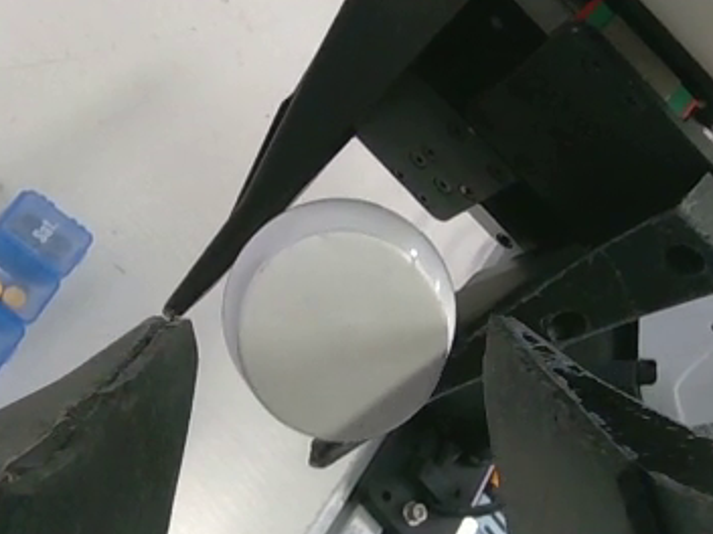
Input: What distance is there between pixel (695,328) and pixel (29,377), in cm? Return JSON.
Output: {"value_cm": 31.8}
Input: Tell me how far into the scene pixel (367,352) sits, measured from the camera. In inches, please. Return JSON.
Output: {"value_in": 5.7}
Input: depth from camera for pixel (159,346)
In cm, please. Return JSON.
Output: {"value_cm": 12.1}
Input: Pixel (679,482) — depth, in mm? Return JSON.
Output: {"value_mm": 74}
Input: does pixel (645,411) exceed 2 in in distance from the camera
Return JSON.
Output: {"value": true}
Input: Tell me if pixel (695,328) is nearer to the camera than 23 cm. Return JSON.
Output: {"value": false}
